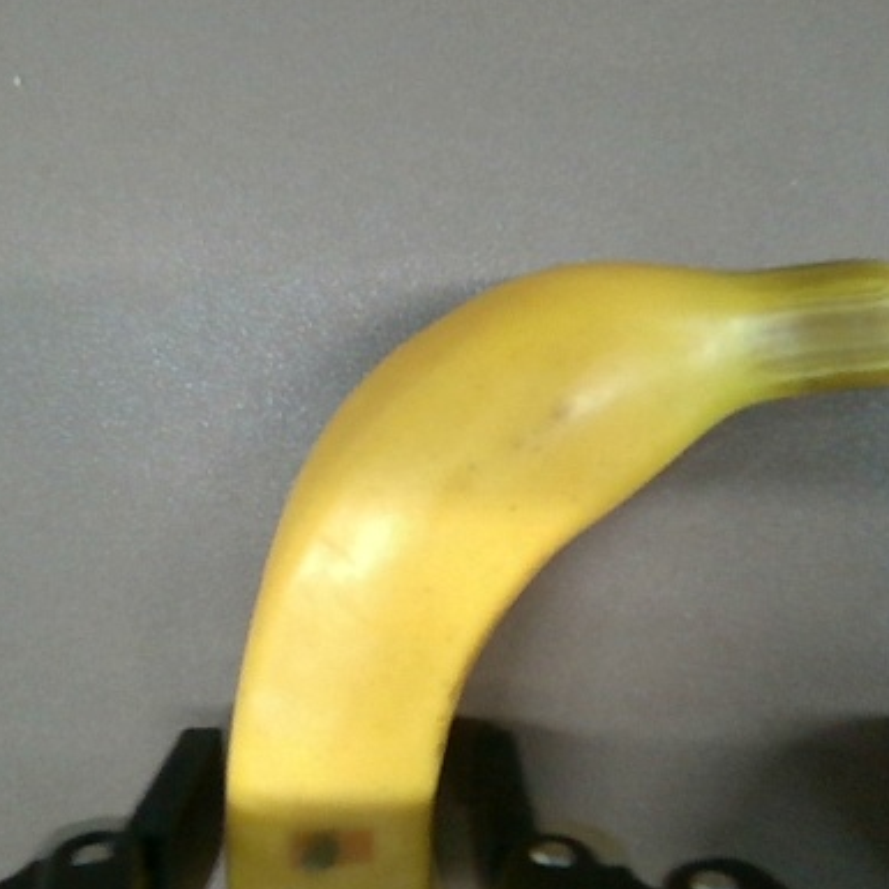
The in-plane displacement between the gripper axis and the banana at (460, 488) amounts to 2 centimetres to the right and 6 centimetres up.
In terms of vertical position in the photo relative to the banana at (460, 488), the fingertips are further down.
